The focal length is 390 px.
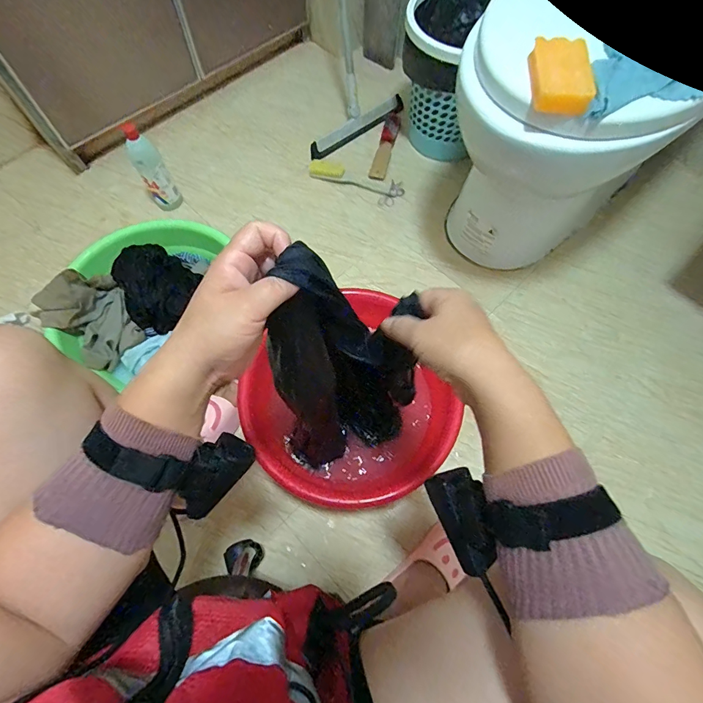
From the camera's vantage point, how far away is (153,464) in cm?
28.8

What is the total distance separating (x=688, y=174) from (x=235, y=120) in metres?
1.14

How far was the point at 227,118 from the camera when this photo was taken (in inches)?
41.41

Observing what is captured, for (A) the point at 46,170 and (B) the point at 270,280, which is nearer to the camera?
(B) the point at 270,280

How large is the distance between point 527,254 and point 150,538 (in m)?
0.85

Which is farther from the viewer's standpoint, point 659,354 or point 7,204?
point 7,204

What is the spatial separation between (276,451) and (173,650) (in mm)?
359

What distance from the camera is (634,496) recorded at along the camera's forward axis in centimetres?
74.4

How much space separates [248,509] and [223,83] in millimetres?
1082

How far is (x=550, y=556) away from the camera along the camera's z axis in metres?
0.22

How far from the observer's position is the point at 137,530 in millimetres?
289

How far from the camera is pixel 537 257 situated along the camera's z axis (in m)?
0.88

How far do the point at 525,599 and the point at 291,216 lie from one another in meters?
0.87

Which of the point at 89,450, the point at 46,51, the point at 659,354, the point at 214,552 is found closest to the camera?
the point at 89,450

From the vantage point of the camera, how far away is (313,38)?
1146 mm

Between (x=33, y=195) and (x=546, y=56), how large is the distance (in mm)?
1178

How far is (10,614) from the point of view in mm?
246

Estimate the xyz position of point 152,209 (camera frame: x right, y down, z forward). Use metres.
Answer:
(-0.514, -0.366, 1.009)

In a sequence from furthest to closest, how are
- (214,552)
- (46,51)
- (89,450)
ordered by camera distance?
(46,51), (214,552), (89,450)

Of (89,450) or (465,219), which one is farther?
(465,219)

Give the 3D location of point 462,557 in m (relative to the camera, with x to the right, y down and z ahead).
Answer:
(0.079, 0.148, 0.279)

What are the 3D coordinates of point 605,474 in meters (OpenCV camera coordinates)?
(0.492, 0.239, 0.756)

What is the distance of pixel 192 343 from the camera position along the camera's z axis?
0.28m
